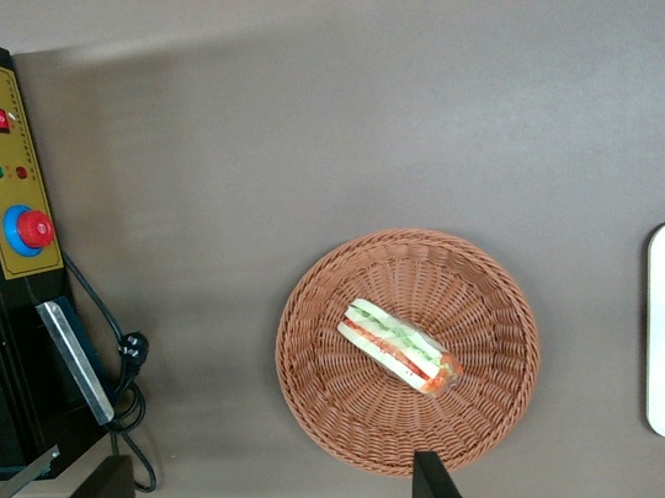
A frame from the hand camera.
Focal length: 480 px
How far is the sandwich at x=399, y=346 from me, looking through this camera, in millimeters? 492 mm from the camera.
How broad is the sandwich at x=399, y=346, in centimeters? Maybe 5.3 cm.
